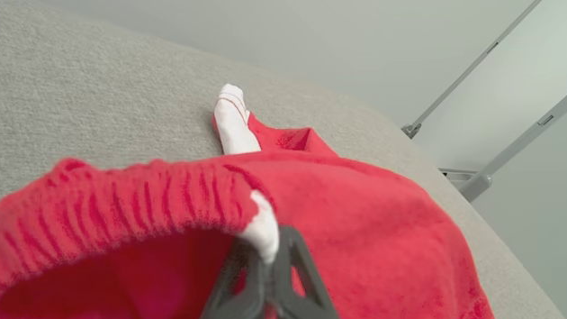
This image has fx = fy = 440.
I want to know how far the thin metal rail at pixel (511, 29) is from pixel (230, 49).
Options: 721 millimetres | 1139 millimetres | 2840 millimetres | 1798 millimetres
721 millimetres

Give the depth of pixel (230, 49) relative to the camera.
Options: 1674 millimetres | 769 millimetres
769 millimetres

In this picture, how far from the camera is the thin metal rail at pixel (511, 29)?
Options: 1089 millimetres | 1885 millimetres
1089 millimetres

